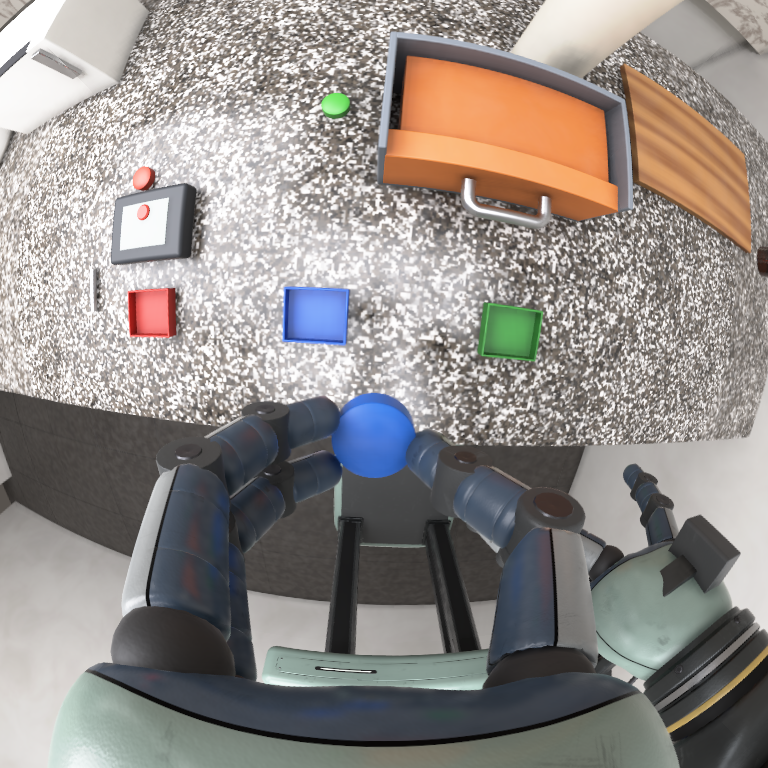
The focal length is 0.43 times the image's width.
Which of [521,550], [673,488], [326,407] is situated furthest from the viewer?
[673,488]

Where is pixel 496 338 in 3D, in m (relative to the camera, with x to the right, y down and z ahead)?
(0.131, -0.053, 0.365)

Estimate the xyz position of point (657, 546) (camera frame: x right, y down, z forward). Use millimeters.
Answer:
(128, 76, 103)

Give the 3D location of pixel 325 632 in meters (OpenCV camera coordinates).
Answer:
(-0.341, 1.449, 1.520)

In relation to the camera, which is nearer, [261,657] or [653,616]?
[653,616]

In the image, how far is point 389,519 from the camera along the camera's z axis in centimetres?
122.2

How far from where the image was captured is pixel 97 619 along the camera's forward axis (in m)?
1.10

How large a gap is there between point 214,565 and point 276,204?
0.37 m

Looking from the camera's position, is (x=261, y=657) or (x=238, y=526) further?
(x=261, y=657)

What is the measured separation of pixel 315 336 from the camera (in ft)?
1.18

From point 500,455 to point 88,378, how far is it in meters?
1.51

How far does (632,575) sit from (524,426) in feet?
1.06

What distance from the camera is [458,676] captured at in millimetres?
412

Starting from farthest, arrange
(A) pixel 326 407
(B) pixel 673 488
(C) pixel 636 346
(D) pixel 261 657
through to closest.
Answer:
(D) pixel 261 657
(B) pixel 673 488
(C) pixel 636 346
(A) pixel 326 407

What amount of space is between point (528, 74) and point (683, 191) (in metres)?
0.32

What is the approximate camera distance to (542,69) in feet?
0.59

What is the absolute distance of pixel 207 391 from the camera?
0.38 m

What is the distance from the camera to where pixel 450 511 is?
0.10 metres

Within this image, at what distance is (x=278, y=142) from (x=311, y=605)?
2202 millimetres

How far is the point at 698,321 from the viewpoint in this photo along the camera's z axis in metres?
0.36

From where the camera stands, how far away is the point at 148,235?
0.942 feet

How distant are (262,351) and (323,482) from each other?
286mm

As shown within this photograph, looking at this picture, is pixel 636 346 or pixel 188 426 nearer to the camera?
pixel 636 346
